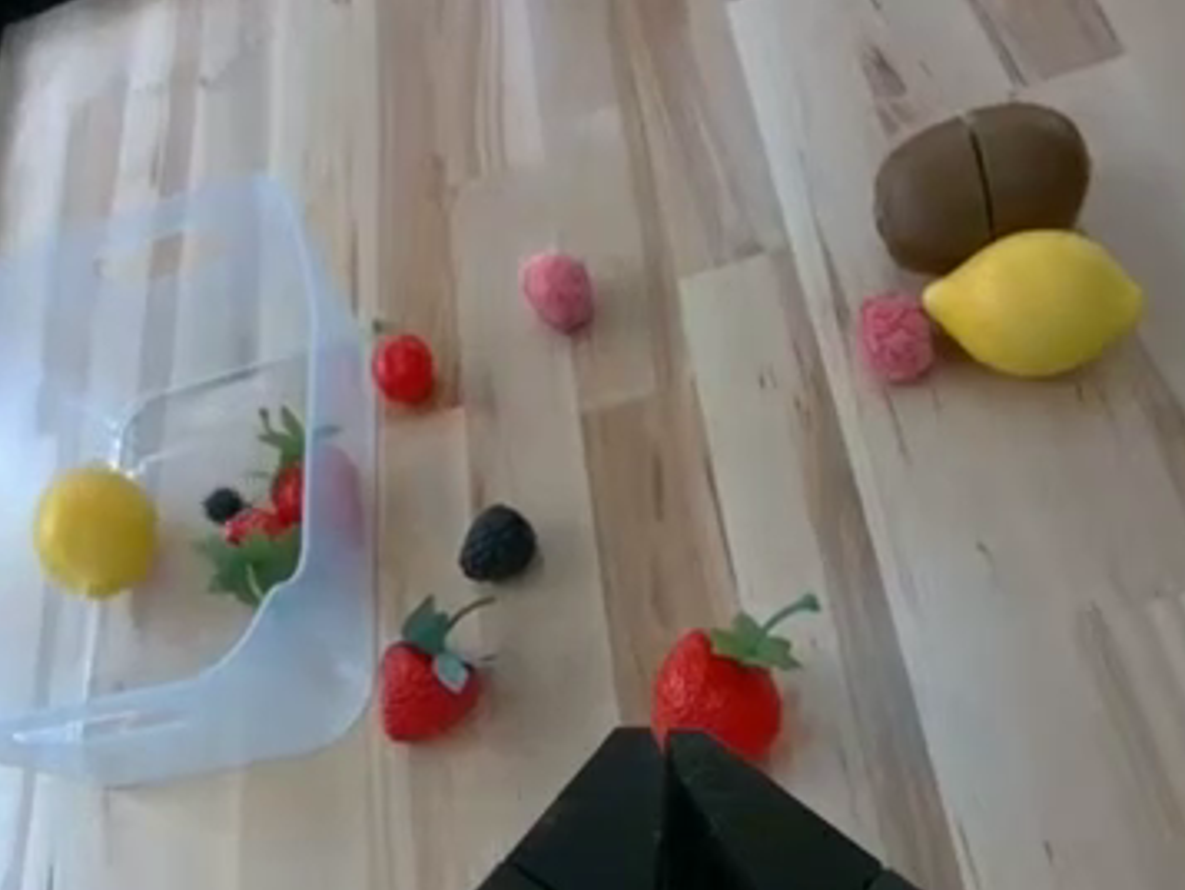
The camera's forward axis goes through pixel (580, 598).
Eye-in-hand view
Using the camera axes x right, y down, z forward, what are the x, y, z coordinates of the kiwi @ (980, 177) in mm? [123, -129, 328]
Give the position of the small pink berry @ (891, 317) in the camera frame (x right, y down, z forward), in mm. [99, -89, 341]
What is the position of the black blackberry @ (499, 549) expressed in the camera frame? Axes: x right, y down, z forward. Answer in mm. [-26, -16, 349]
